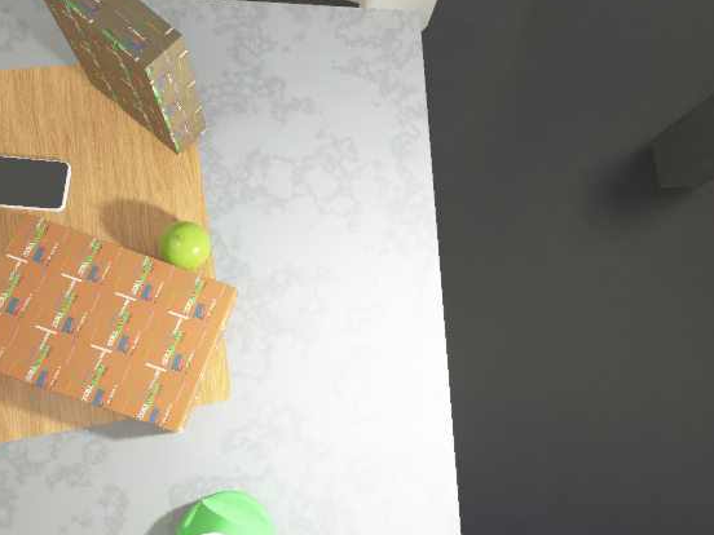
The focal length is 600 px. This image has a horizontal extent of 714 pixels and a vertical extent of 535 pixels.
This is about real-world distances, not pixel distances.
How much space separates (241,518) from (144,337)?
0.835ft

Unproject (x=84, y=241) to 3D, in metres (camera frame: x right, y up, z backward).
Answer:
(-0.346, 0.034, -0.778)

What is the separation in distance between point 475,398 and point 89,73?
122.9 cm

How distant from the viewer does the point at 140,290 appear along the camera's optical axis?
772 millimetres

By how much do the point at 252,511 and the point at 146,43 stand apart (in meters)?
0.559

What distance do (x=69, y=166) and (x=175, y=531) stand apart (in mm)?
508

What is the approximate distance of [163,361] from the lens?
0.755 metres

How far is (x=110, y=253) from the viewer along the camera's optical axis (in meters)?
0.778

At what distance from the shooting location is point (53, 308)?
75.4cm

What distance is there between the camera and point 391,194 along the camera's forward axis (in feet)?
2.956

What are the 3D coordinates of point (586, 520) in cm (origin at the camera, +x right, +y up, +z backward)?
(62.3, -68.6, -159.4)

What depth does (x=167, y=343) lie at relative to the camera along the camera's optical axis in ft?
2.495

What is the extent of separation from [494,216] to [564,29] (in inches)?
28.52

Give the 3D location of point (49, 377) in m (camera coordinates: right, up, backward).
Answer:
(-0.368, -0.133, -0.734)

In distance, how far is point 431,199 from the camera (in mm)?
907

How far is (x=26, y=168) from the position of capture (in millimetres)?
834

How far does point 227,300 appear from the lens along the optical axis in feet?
2.566
